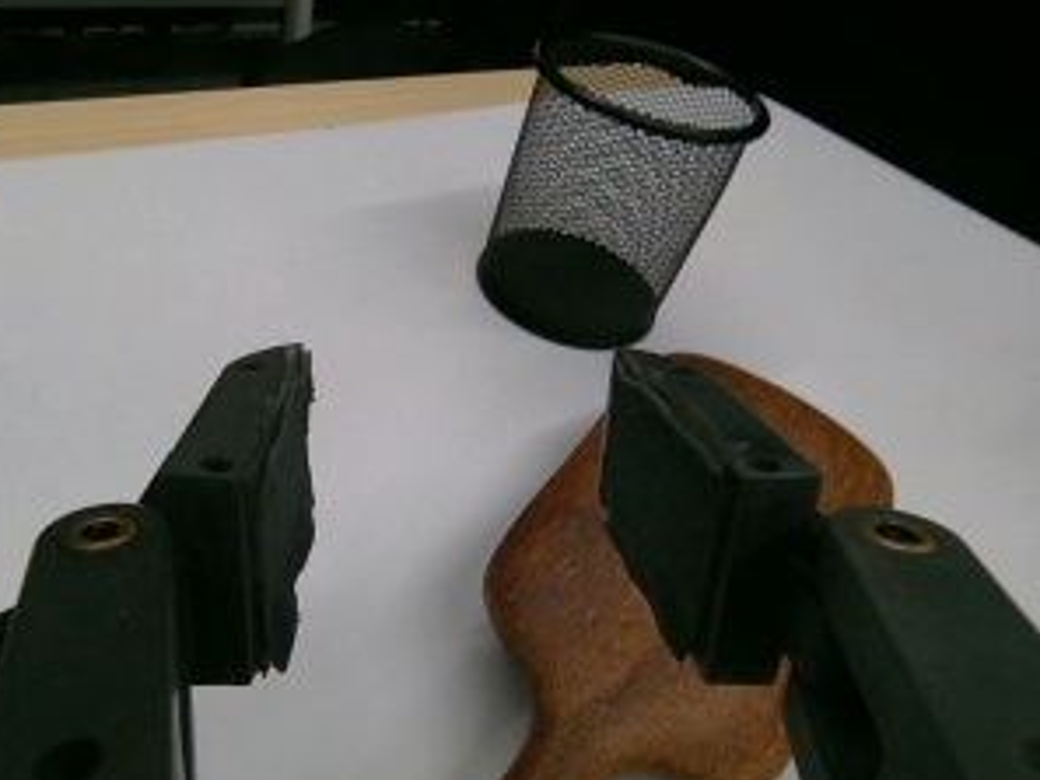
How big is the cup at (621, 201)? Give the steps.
Real size ≈ 12.4 cm
Edge pixels: (583, 344), (663, 47)
Size in pixels = √((663 − 583)² + (344 − 47)²) = 308 px
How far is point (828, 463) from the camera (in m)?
0.216
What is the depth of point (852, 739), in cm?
6.5
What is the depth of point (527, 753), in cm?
16.3
